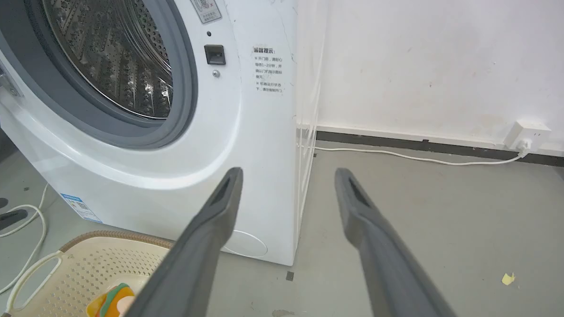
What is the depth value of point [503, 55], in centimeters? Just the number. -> 62.2
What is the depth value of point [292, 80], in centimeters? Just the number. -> 24.8
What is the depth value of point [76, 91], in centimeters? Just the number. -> 42.8
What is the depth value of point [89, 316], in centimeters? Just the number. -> 40.0
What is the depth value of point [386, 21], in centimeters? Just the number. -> 63.9
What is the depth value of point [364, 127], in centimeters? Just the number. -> 85.2
